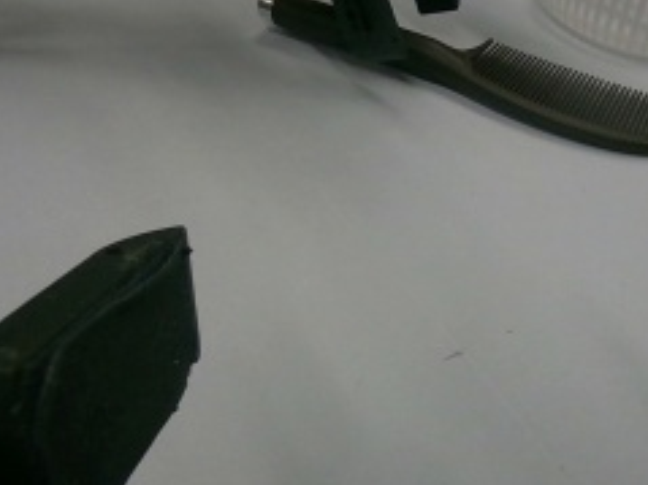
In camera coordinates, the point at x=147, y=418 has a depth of 0.08 metres.
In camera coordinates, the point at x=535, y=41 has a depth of 0.29 metres.
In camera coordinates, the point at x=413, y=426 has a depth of 0.16 metres.
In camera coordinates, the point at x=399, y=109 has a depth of 0.26 metres.
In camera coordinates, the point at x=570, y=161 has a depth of 0.22 metres.
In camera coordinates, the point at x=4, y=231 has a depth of 0.22 metres.
